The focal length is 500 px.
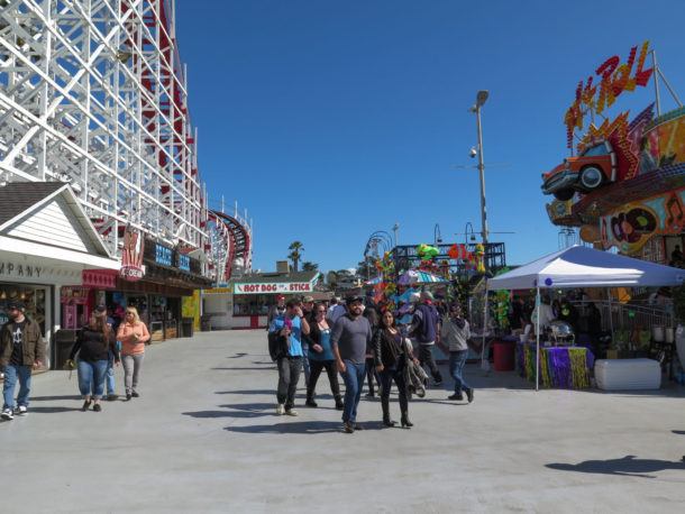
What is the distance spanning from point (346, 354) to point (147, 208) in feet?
63.6

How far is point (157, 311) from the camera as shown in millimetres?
26344

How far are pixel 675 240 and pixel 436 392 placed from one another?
11.4 m

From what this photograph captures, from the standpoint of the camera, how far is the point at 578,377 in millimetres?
9211

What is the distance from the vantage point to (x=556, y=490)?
4223mm

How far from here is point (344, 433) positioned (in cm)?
627

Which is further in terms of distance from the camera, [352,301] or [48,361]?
[48,361]

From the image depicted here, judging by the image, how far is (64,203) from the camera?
12211 mm

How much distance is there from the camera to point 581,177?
54.6 ft

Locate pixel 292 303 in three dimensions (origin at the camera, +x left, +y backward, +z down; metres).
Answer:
(0.74, -7.51, 0.69)

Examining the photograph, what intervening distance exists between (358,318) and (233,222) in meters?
41.8

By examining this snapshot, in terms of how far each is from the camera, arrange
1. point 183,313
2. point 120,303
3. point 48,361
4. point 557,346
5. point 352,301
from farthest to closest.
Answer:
point 183,313
point 120,303
point 48,361
point 557,346
point 352,301

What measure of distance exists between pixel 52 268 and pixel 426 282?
12.6 m

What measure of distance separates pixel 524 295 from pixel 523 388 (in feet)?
74.1

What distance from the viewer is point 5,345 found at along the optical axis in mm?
7461

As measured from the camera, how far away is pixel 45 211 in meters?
11.2

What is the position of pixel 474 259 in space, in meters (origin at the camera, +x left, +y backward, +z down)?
(-5.08, -19.39, 0.11)

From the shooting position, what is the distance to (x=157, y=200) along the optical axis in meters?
23.5

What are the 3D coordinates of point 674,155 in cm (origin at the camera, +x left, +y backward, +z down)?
(-891, -1354, -273)

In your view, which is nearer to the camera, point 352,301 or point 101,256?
point 352,301

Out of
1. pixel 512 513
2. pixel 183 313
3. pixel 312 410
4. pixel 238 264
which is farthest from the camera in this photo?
pixel 238 264

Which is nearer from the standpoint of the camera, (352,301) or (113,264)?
(352,301)

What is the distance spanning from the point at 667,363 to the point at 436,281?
1005cm
